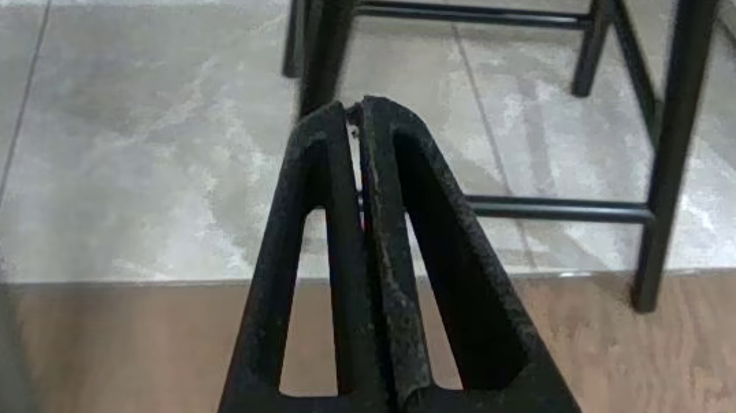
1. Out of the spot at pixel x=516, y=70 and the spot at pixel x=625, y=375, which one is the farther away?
The spot at pixel x=516, y=70.
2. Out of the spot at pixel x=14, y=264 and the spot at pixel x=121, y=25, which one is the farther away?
The spot at pixel x=121, y=25.
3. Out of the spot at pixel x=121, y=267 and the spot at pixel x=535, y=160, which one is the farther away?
The spot at pixel x=535, y=160.
